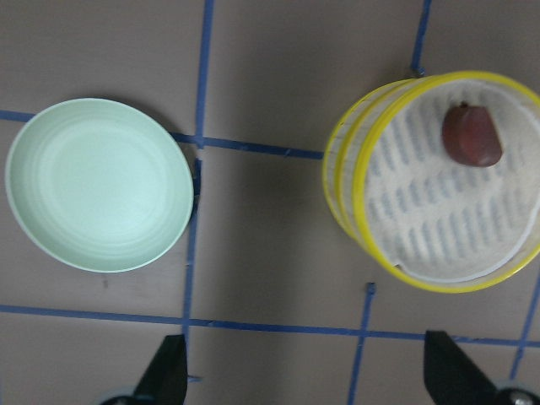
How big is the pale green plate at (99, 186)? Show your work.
Physical span ≈ 20.0 cm
Edge pixels: (6, 185), (191, 185)
Apparent span = 191 − 6 = 185 px
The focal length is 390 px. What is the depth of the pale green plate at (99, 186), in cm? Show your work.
Depth = focal length × physical span ÷ apparent span = 390 × 20.0 ÷ 185 = 42.2 cm
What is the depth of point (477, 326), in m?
0.56
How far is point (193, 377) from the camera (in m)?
0.54
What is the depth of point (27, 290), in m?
0.48
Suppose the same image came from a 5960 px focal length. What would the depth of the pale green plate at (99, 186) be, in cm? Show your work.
Depth = focal length × physical span ÷ apparent span = 5960 × 20.0 ÷ 185 = 644.3 cm
